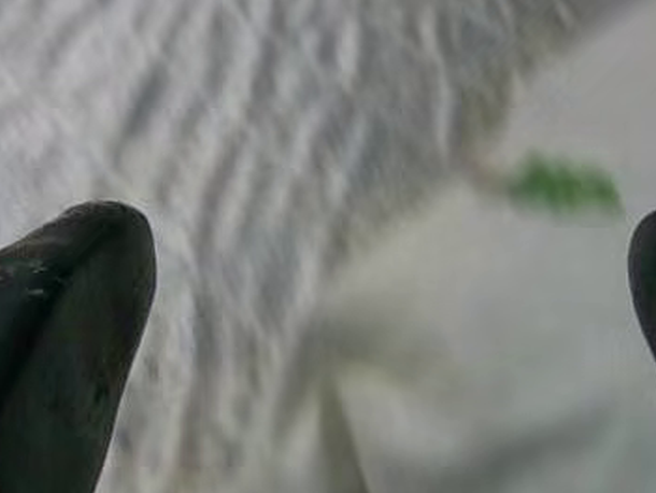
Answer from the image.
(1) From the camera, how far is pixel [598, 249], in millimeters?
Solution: About 246 mm
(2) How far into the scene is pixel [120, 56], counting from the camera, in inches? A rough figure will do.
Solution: About 21 in
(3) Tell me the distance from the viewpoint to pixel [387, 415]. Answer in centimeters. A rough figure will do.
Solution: About 26 cm
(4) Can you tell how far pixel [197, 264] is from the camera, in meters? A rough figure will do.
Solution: About 0.41 m
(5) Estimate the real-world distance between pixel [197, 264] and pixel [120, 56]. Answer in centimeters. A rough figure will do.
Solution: About 21 cm
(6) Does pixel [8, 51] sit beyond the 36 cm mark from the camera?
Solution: Yes
